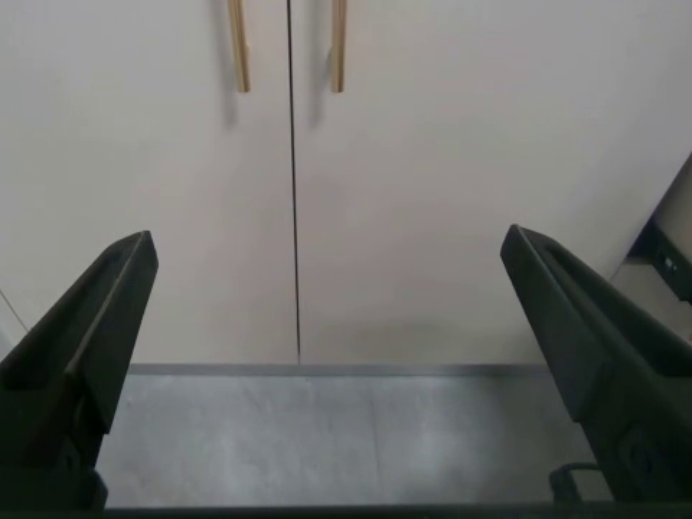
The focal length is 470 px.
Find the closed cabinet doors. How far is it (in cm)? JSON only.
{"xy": [414, 188], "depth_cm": 43.7}
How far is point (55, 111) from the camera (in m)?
0.381
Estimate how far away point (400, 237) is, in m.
0.478
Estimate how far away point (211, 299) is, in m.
0.535
